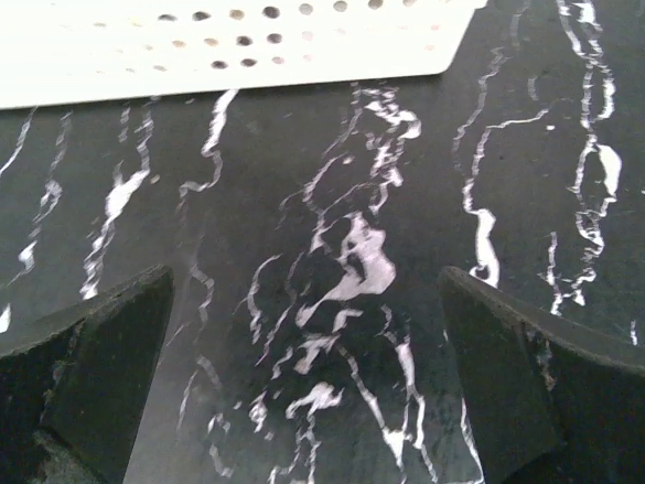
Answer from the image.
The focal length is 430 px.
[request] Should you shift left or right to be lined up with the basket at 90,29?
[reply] left
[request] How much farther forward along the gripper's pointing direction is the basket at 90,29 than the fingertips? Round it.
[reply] 4 in
